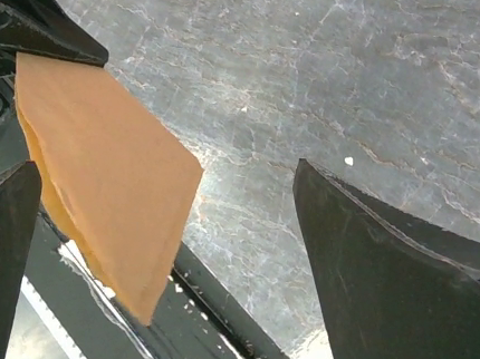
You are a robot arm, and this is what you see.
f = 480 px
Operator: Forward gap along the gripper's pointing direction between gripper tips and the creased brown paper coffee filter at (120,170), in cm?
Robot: 2.5 cm in the pointing direction.
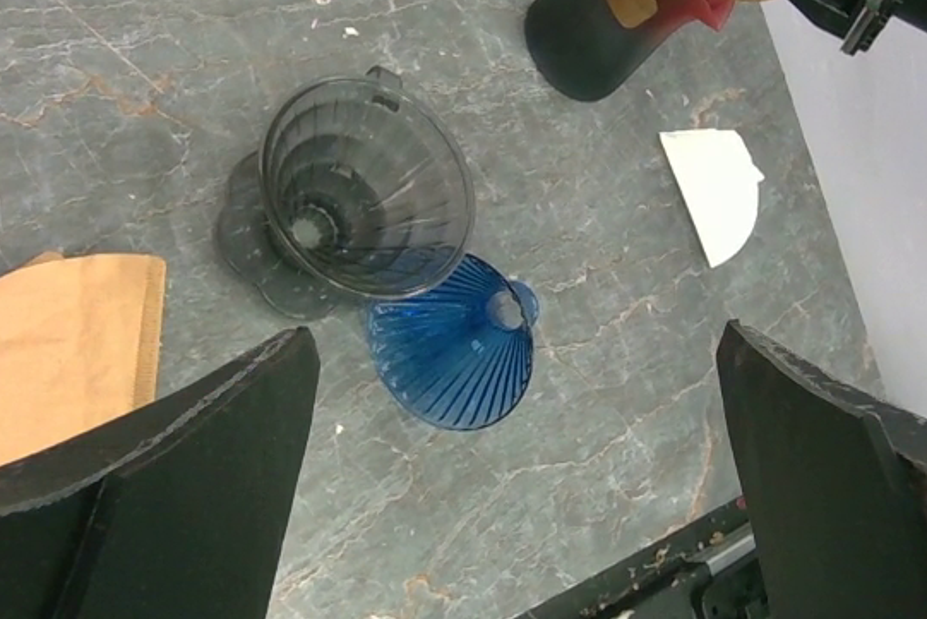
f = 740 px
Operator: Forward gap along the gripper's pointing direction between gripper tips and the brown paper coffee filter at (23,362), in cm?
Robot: 7.4 cm in the pointing direction.
